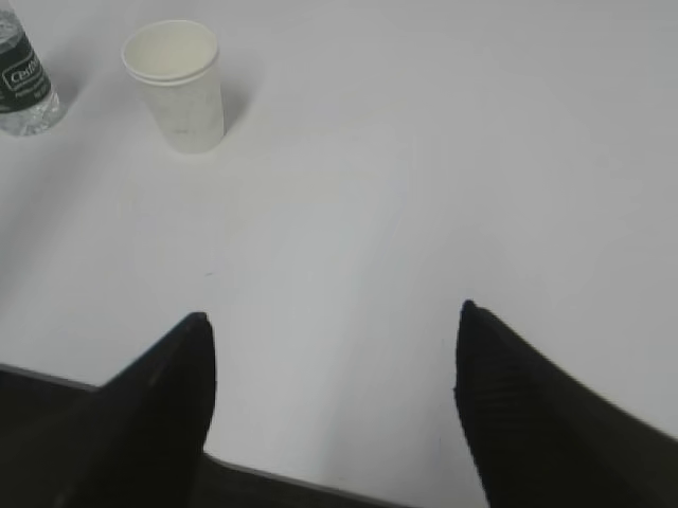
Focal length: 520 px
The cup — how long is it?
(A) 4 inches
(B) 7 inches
(A)
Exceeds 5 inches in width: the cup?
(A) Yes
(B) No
(B)
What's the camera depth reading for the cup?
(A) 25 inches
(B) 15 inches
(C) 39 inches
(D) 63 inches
(B)
